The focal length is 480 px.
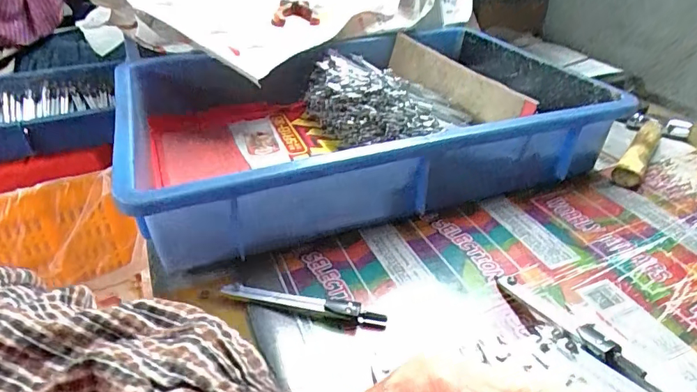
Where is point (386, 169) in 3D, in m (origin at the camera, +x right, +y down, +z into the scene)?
(0.028, -0.019, 0.358)

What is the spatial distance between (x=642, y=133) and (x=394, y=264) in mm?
322

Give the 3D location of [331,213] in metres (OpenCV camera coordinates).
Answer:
(-0.013, 0.013, 0.372)

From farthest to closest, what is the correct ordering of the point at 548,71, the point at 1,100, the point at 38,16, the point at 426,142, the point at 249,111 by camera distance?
the point at 38,16, the point at 1,100, the point at 249,111, the point at 548,71, the point at 426,142

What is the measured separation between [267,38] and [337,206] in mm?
240

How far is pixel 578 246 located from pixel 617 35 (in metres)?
0.40

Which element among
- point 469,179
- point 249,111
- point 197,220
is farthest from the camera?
point 249,111

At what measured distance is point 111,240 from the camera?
75.2 cm

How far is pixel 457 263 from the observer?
36.2cm

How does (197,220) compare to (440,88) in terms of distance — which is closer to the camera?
(197,220)

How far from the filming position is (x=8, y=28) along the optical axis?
1.15m

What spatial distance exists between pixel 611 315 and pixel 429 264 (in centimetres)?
12.5

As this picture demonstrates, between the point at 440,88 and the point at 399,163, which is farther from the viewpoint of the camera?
the point at 440,88

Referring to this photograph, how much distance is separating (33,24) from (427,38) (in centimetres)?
106.0

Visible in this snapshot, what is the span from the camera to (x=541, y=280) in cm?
34.6

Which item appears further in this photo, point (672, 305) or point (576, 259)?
point (576, 259)

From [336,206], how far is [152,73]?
0.976 feet

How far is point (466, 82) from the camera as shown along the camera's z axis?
0.47 metres

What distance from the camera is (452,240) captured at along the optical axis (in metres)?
0.39

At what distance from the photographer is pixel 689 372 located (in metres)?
0.28

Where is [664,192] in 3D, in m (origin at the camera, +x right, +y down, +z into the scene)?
(0.288, -0.003, 0.438)

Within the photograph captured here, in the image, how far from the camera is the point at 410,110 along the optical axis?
16.02 inches

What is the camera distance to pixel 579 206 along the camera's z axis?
0.42 metres
